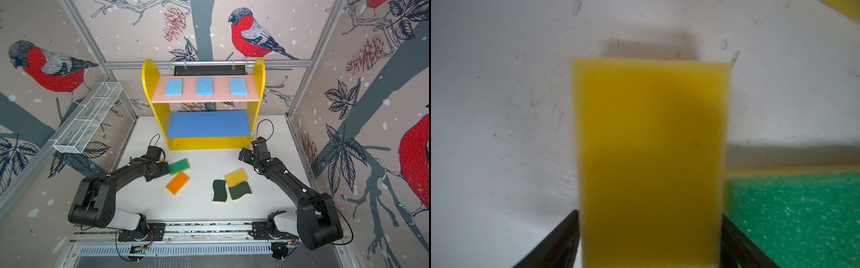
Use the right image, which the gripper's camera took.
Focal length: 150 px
The gap from the gripper tips to the green sponge located at column 793, row 218 is around 8.7 cm.
